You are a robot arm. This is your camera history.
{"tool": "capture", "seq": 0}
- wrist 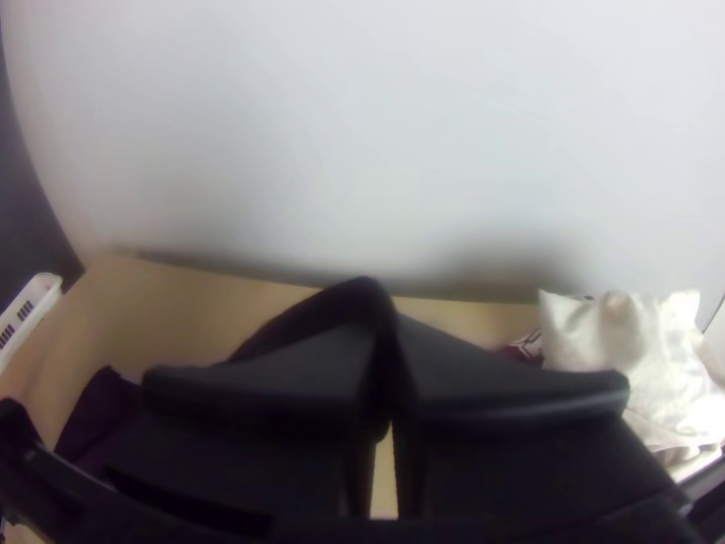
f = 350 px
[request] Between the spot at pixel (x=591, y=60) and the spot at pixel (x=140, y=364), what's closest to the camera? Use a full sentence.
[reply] When the spot at pixel (x=591, y=60) and the spot at pixel (x=140, y=364) are compared by distance to the camera, the closer is the spot at pixel (x=591, y=60).
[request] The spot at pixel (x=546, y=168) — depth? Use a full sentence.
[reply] From the look of it, the spot at pixel (x=546, y=168) is 42.3 centimeters from the camera.
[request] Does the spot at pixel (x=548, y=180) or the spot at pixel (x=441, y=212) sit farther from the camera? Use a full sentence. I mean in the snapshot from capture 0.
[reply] Between the spot at pixel (x=548, y=180) and the spot at pixel (x=441, y=212), the more distant from the lens is the spot at pixel (x=441, y=212).
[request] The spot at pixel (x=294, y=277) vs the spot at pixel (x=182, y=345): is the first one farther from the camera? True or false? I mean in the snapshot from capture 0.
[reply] true
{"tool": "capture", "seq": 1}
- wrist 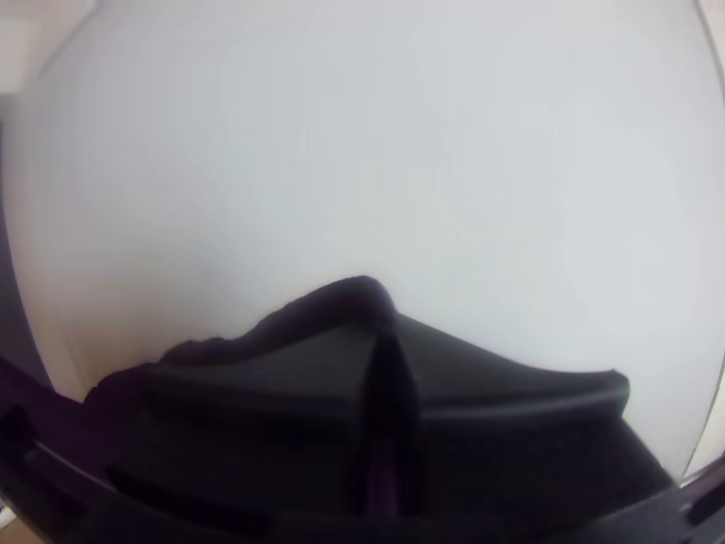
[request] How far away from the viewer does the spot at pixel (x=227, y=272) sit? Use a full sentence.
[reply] The spot at pixel (x=227, y=272) has a depth from the camera of 52.8 centimeters.
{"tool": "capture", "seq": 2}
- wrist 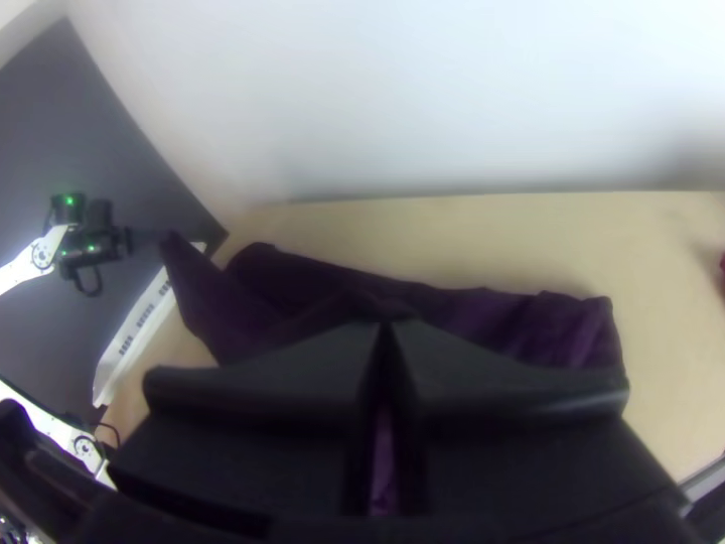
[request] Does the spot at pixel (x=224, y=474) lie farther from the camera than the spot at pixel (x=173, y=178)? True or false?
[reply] false
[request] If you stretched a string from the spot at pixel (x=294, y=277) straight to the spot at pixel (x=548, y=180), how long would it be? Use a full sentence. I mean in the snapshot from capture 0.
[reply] The actual distance between the spot at pixel (x=294, y=277) and the spot at pixel (x=548, y=180) is close to 53.2 centimeters.
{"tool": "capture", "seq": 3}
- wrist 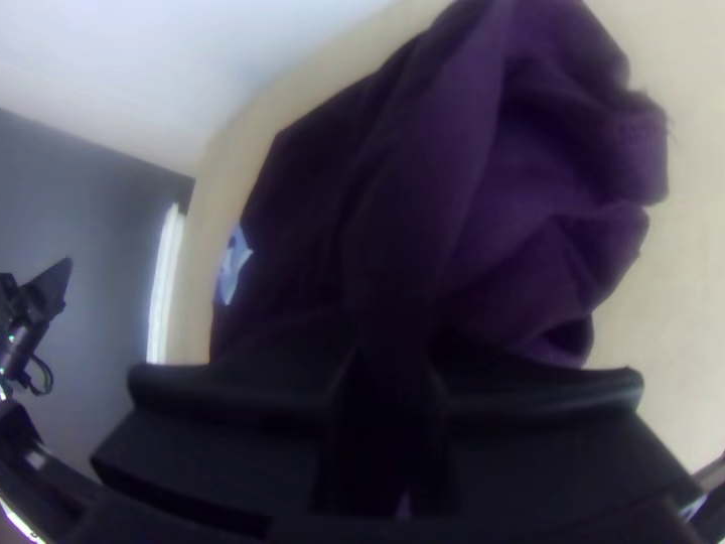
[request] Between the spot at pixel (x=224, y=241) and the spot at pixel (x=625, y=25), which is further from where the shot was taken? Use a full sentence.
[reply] Between the spot at pixel (x=224, y=241) and the spot at pixel (x=625, y=25), the one that lies farther from the camera is the spot at pixel (x=224, y=241).
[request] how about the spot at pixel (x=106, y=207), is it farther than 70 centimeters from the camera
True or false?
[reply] true
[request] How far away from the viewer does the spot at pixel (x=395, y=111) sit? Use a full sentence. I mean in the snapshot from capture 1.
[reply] The camera depth at the spot at pixel (x=395, y=111) is 42.9 centimeters.
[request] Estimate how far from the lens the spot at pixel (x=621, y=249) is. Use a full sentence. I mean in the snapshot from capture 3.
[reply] The camera depth at the spot at pixel (x=621, y=249) is 10.9 centimeters.
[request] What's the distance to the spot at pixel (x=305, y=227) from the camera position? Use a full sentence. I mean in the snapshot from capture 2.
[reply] Seen from the camera, the spot at pixel (x=305, y=227) lies at a depth of 64.8 centimeters.
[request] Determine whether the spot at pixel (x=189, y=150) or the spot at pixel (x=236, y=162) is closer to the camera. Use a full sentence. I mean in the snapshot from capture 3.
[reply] Looking at the spot at pixel (x=189, y=150) and the spot at pixel (x=236, y=162), what sits nearer the lens is the spot at pixel (x=236, y=162).
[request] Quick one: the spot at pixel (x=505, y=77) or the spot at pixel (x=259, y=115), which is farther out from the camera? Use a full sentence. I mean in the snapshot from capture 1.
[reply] Ranking the spot at pixel (x=259, y=115) and the spot at pixel (x=505, y=77) by depth, the farther comes out as the spot at pixel (x=259, y=115).
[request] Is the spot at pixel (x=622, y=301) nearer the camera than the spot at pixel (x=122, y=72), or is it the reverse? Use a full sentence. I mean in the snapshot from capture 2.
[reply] The nearer to the camera, of the spot at pixel (x=622, y=301) and the spot at pixel (x=122, y=72), is the spot at pixel (x=622, y=301).
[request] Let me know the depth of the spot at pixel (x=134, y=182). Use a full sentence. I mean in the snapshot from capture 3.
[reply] From where the picture was taken, the spot at pixel (x=134, y=182) is about 130.9 centimeters away.
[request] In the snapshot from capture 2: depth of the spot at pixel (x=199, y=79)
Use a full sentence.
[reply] The spot at pixel (x=199, y=79) lies at roughly 74.2 centimeters from the camera.
